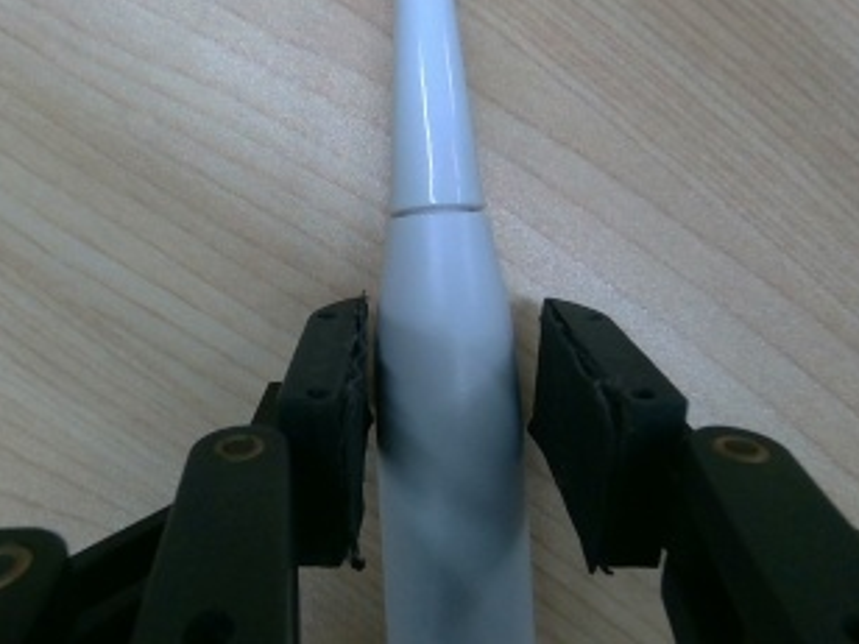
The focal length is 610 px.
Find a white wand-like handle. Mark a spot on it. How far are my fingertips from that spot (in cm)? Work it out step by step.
Where the fingertips would meet: pixel (451, 344), depth ≈ 11.2 cm
White wand-like handle: pixel (428, 118), depth ≈ 8.6 cm
Ahead = object depth - fingertip depth = 8.6 - 11.2 = -2.6 cm
Right of the fingertips ≈ -0.5 cm
Down from the fingertips ≈ -3.4 cm
Total distance = √(ahead² + right² + down²) = √((-2.6)² + (-0.5)² + (-3.4)²) = 4.3 cm
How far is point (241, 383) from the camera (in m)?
0.11
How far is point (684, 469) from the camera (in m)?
0.07
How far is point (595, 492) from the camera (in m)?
0.07
